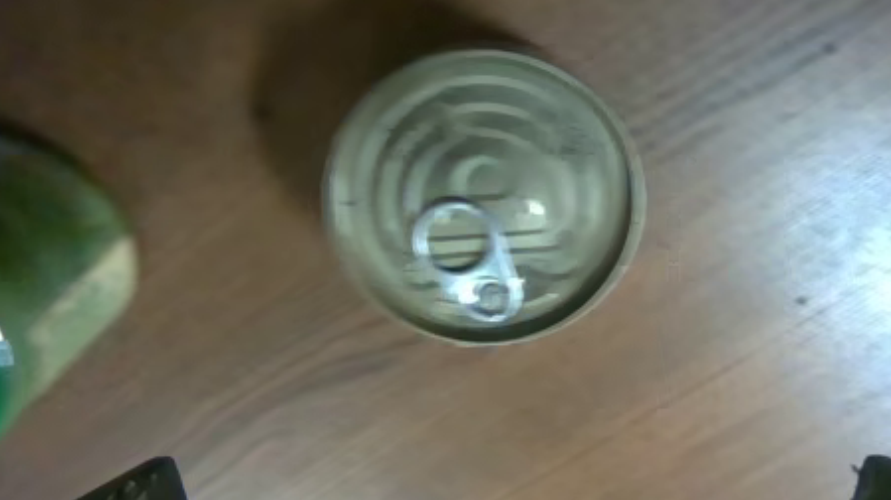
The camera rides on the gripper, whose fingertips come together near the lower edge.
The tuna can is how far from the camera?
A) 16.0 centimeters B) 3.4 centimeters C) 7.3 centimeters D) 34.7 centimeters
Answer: A)
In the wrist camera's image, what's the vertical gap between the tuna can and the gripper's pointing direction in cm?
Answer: up: 1.7 centimeters
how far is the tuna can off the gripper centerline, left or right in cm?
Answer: left: 1.1 centimeters
